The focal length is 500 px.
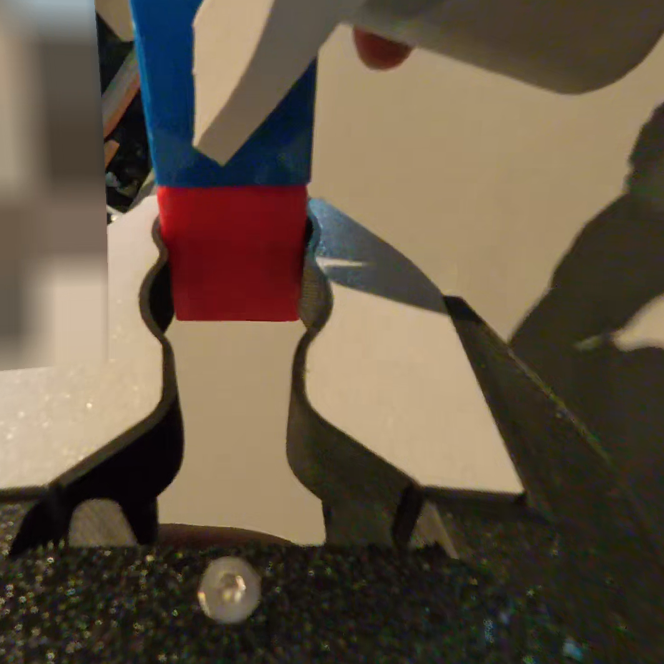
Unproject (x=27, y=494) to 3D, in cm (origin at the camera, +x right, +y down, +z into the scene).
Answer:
(-3.8, 2.0, 6.0)

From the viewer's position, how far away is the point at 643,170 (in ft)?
0.575

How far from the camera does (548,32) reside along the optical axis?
0.071m

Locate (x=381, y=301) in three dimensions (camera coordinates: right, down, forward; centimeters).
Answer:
(0.8, -0.7, 9.8)

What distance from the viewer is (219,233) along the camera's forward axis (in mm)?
105

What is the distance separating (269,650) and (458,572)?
0.070 ft

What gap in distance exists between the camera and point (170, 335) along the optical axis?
1.166 ft

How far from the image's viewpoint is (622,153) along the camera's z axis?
0.599 ft

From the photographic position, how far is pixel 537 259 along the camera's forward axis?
0.616 feet

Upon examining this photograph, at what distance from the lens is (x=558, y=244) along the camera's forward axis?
0.606 ft

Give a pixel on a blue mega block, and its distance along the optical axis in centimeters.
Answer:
(171, 65), 7.6 centimeters

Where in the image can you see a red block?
[233,260]

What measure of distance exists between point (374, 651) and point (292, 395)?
0.036 metres

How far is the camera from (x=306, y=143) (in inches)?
3.70
